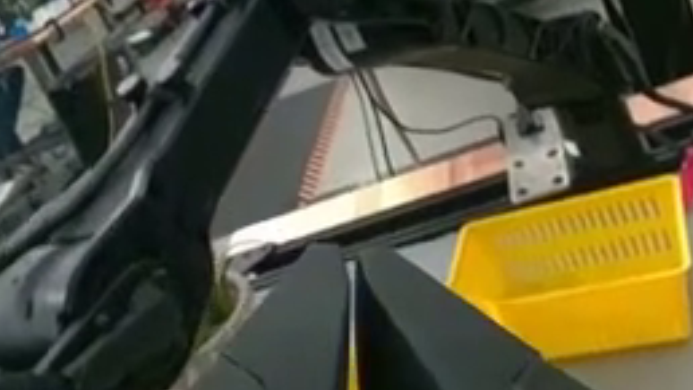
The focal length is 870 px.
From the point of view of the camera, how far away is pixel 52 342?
0.949 feet

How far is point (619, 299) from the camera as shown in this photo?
1.762 ft

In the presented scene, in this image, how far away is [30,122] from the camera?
474.6 cm

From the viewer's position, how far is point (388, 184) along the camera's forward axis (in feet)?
2.987

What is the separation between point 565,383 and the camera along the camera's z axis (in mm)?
72

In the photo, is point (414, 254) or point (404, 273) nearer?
point (404, 273)

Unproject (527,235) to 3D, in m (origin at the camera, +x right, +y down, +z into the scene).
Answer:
(0.128, 0.028, 0.642)

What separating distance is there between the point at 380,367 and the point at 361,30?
38.9cm

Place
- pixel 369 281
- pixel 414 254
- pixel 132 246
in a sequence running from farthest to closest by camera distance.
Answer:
pixel 414 254, pixel 132 246, pixel 369 281

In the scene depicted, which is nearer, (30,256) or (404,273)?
(404,273)

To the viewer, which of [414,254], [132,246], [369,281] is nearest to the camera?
[369,281]

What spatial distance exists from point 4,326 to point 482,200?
0.552 meters

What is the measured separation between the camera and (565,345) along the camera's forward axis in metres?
0.565

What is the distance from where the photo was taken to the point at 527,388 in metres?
0.070

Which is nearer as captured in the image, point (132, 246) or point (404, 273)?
point (404, 273)

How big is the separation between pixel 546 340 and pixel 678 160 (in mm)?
228

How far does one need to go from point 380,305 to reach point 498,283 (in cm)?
57.2

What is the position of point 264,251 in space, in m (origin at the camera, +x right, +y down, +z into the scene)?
(-0.084, 0.055, 0.875)

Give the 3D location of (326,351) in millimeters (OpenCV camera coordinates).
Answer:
(-2, 13, 76)

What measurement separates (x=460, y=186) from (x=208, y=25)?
470mm

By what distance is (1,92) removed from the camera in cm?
462.9

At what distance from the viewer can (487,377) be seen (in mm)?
72

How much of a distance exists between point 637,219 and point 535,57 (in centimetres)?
13.0
